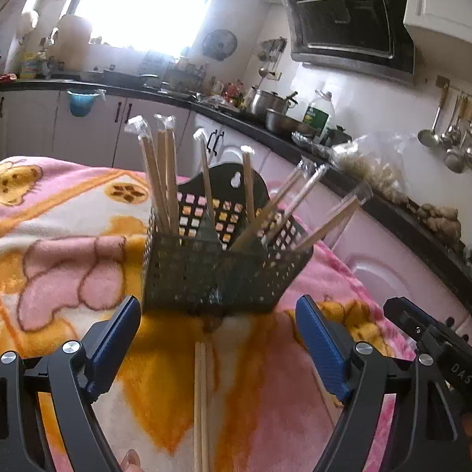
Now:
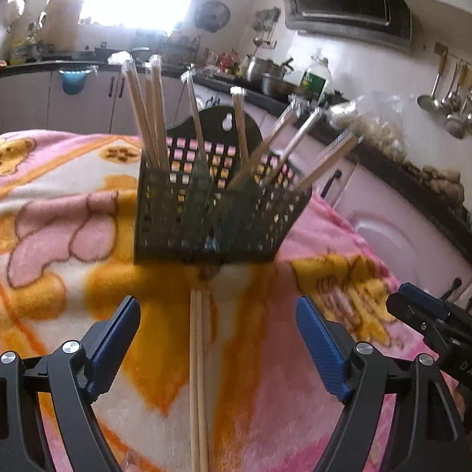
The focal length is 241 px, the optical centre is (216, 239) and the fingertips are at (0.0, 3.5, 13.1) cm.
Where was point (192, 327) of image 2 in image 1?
[196, 376]
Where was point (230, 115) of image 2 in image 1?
[239, 173]
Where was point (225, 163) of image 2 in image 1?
[231, 219]
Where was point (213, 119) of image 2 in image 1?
[222, 176]
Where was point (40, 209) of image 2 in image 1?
[48, 249]
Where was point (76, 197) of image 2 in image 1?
[84, 239]
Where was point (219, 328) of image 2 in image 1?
[221, 377]
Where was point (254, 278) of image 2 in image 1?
[254, 329]
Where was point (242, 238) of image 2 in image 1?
[244, 292]
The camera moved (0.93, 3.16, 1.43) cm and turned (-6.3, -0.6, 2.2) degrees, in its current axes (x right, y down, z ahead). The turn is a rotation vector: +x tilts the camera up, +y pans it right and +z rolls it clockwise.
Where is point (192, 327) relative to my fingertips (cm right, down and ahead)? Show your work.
In image 1: (196, 376)
Lens distortion: too large to triangulate
Estimated depth ≈ 20.2 cm
Right of the camera ≈ -2.2 cm
Down from the camera ≈ 7.7 cm
Offset = (right, down, depth) - fingertips = (-2.2, 7.7, 20.2) - (0.0, 3.5, 13.1) = (-2.2, 4.2, 7.1) cm
Would the fingertips close on that exact spot? no
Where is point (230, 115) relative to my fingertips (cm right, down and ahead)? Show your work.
In image 1: (239, 173)
Lens distortion: too large to triangulate
Estimated depth ≈ 23.7 cm
Right of the camera ≈ 1.5 cm
Down from the camera ≈ -13.4 cm
Offset = (right, down, depth) - fingertips = (1.5, -13.4, 23.7) - (0.0, 3.5, 13.1) = (1.5, -16.9, 10.6) cm
Would the fingertips close on that exact spot? no
